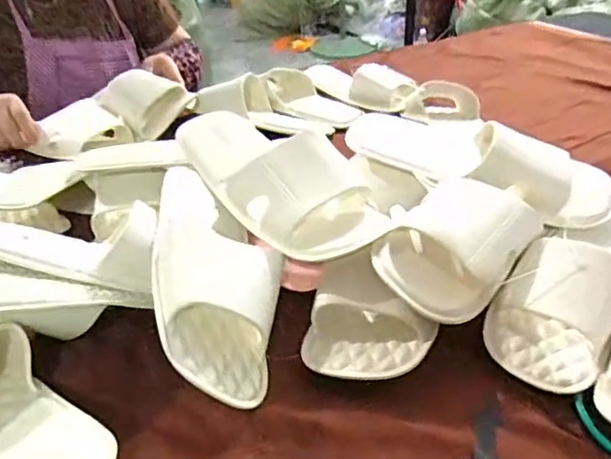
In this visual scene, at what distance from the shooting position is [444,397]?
46.0 cm

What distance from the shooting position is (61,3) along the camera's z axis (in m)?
1.027

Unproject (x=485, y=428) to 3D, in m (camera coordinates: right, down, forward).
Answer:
(0.136, 0.150, 0.444)

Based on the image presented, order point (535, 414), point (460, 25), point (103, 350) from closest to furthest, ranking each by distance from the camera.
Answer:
point (535, 414)
point (103, 350)
point (460, 25)

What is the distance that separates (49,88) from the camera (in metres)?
1.022

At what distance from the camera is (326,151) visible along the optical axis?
0.575 meters

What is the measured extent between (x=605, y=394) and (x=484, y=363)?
0.296ft

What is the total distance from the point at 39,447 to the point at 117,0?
90.3 cm

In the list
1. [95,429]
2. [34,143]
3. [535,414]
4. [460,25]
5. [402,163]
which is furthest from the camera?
[460,25]

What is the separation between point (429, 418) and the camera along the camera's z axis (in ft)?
1.460

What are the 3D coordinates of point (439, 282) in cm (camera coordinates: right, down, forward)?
(11.9, 4.7, 52.2)

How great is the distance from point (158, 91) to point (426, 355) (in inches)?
23.42

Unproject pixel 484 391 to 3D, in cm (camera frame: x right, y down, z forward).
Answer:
(14.3, 12.9, 46.8)

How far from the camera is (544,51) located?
4.018 ft

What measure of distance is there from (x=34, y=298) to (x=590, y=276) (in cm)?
44.7

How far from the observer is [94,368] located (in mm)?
503

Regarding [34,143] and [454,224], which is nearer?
[454,224]

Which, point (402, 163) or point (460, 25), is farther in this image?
point (460, 25)

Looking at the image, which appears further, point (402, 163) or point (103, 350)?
point (402, 163)

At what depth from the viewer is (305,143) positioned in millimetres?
563

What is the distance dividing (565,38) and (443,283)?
0.913 m

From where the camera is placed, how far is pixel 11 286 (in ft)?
1.580

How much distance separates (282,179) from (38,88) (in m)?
0.671
